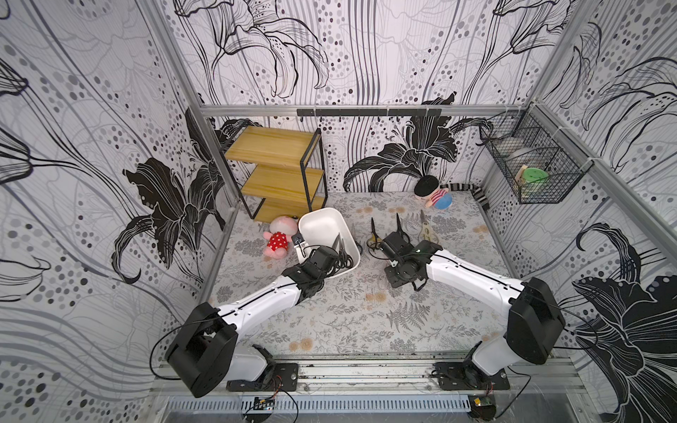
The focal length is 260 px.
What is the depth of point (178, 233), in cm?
86.1
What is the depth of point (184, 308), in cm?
89.2
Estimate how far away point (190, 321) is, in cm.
44.3
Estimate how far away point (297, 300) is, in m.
0.599
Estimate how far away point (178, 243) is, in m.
0.860
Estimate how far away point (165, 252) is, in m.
0.802
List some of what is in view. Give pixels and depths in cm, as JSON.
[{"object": "wooden three tier shelf", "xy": [274, 173], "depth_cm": 106.8}]
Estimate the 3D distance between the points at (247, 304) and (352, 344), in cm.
44.9
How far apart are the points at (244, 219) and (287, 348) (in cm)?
58.6
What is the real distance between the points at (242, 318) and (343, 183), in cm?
86.4
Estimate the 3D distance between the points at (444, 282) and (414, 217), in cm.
60.5
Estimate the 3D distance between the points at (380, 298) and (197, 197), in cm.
76.6
